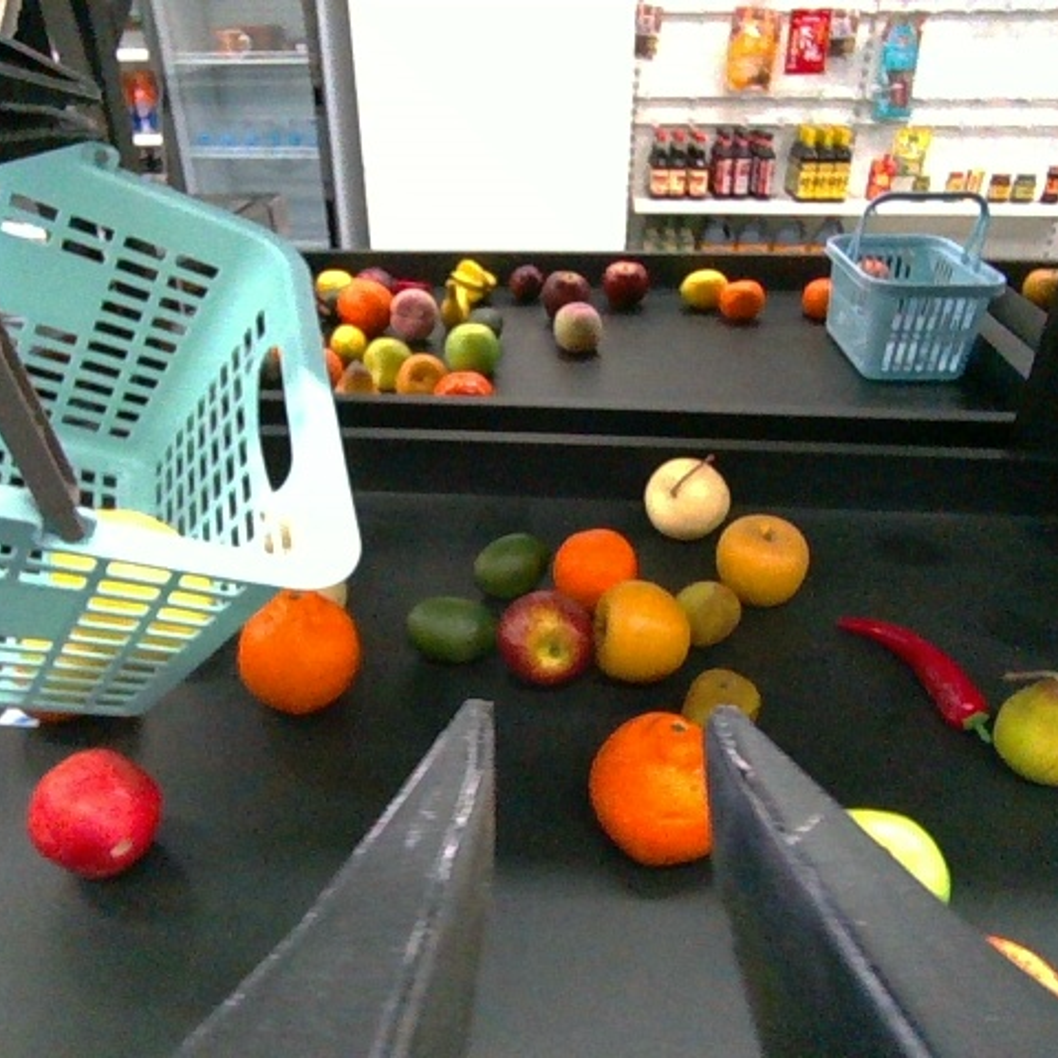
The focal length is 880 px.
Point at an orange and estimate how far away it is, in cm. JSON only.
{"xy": [653, 787], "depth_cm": 56.2}
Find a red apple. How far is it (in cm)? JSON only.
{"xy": [547, 638], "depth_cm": 72.1}
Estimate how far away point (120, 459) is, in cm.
60.6
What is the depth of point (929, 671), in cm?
74.2
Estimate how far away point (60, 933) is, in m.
0.557
